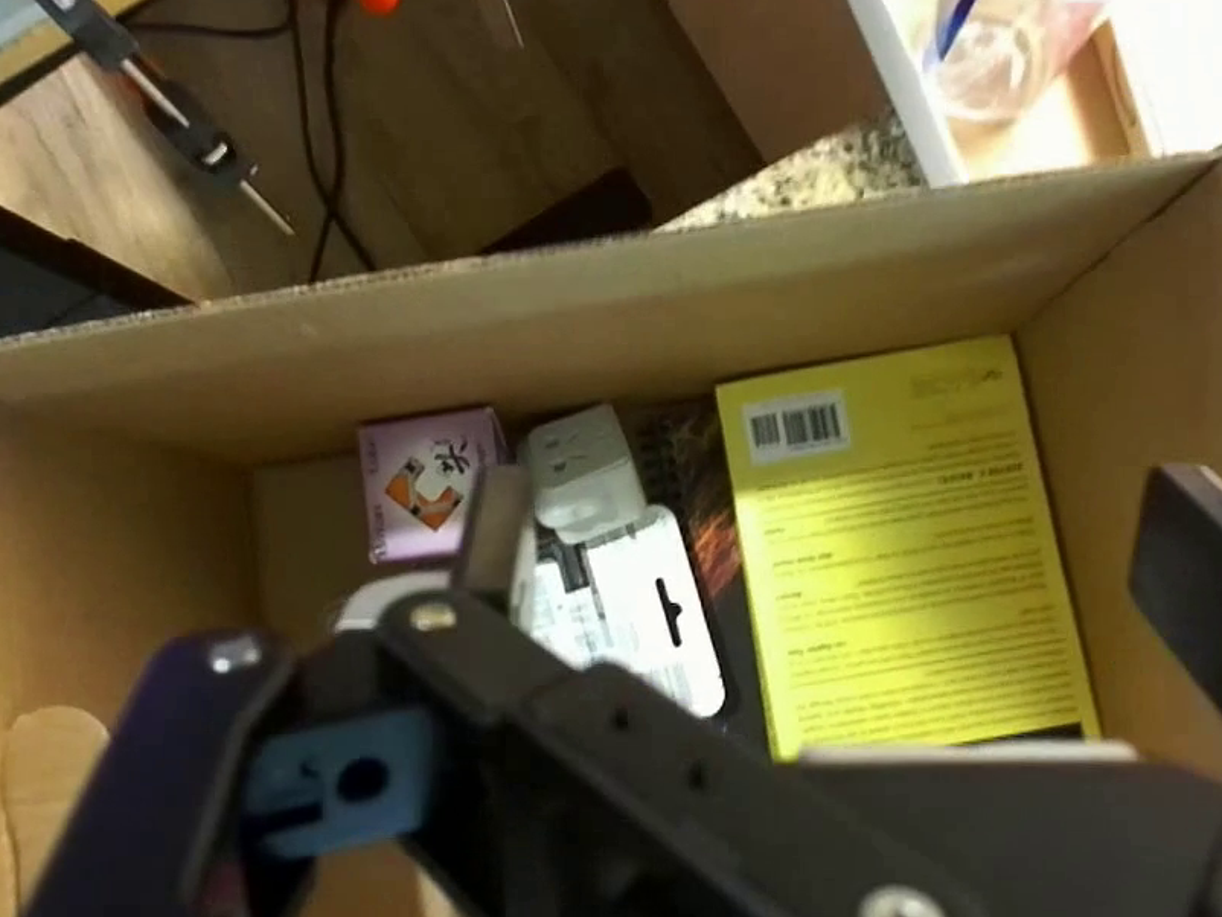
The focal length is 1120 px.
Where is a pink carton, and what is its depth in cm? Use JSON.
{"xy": [430, 474], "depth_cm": 49.6}
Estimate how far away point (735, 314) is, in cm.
40.8
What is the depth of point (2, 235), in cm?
69.2
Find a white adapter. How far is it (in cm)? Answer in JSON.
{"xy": [584, 466], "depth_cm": 50.3}
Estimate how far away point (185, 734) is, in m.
0.096
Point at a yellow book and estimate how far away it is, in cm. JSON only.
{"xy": [901, 543], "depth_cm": 50.4}
